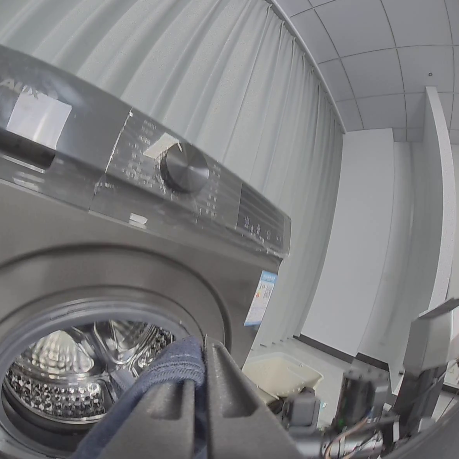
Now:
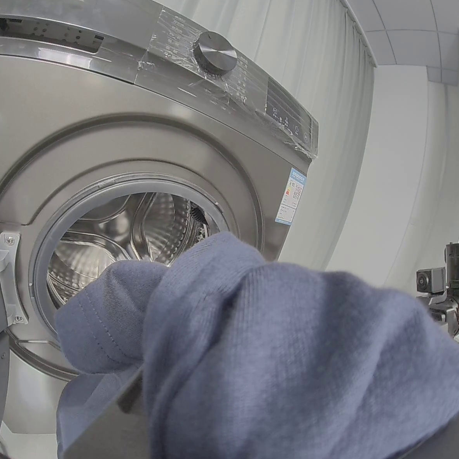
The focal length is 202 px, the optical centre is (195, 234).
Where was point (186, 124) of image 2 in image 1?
[148, 250]
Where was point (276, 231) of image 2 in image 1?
[245, 334]
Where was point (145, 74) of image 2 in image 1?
[102, 198]
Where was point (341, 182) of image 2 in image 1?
[313, 249]
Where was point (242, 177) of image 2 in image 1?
[209, 292]
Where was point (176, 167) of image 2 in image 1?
[137, 291]
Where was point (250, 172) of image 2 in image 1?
[218, 286]
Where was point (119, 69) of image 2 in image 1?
[73, 193]
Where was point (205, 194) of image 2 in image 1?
[168, 316]
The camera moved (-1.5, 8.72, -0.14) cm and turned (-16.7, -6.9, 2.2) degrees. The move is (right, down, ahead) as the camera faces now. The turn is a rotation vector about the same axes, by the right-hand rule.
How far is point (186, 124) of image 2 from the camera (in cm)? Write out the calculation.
Same point in image 1: (148, 250)
Lens distortion: too large to triangulate
Depth by eye: about 22.9 cm
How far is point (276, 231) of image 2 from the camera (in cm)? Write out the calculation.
Same point in image 1: (245, 334)
Lens distortion: too large to triangulate
Depth by eye: about 39.5 cm
